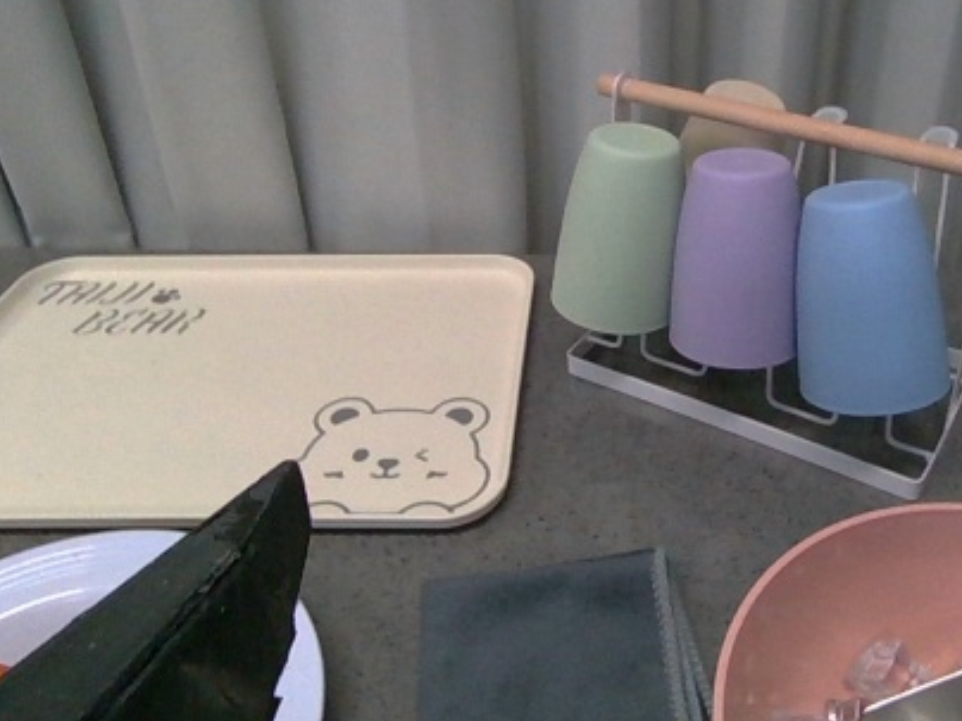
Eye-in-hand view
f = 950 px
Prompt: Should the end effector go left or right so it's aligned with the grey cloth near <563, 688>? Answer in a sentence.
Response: To line up with the grey cloth near <563, 688>, the gripper must shift left.

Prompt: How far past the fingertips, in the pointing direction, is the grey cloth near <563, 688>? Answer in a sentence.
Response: The fingertips would draw level with the grey cloth near <563, 688> after a forward move of 185 millimeters.

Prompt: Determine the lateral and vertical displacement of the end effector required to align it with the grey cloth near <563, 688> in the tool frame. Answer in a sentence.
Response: Aligning the claw with the grey cloth near <563, 688> in the end effector's frame takes 26 millimeters to the left and 287 millimeters down.

